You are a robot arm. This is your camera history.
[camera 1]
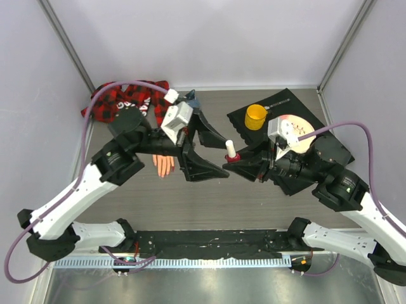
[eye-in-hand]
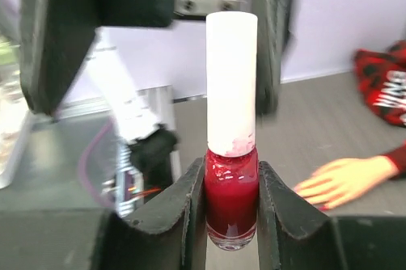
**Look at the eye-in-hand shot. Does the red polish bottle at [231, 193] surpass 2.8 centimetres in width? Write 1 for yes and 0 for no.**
0

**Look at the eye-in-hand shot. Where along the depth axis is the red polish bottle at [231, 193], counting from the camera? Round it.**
The red polish bottle at [231, 193] sits about 11 centimetres away.

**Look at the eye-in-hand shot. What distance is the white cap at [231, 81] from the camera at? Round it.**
About 9 centimetres from the camera.

